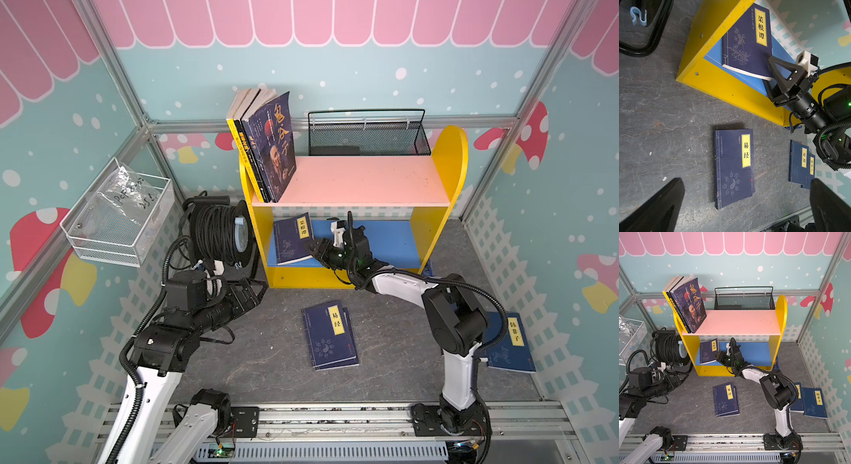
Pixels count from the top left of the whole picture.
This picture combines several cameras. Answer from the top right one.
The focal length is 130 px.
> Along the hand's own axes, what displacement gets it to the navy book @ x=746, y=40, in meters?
right: 0.003 metres, then up: 0.092 metres, then forward: 0.248 metres
